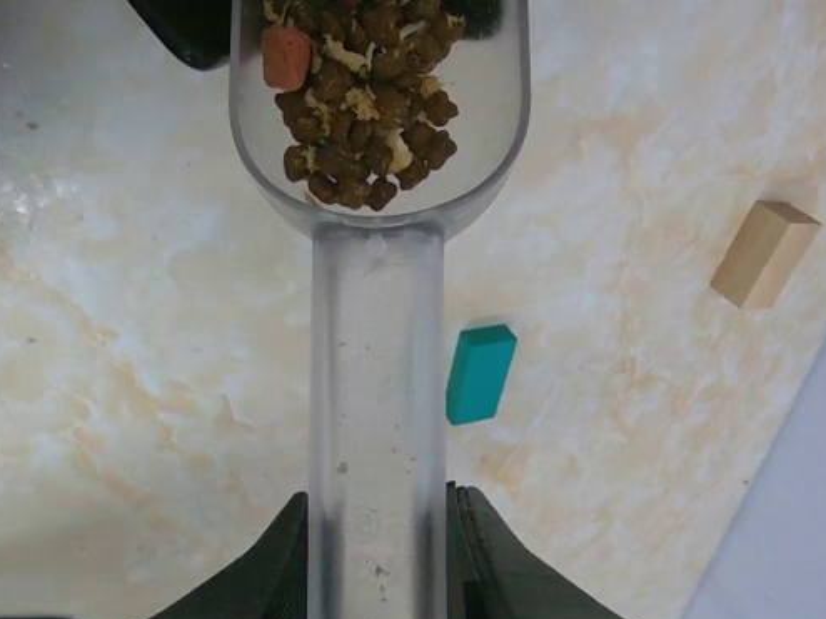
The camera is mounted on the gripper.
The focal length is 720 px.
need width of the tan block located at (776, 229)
3.3 cm
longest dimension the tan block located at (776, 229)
5.2 cm
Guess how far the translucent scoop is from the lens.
12.4 cm
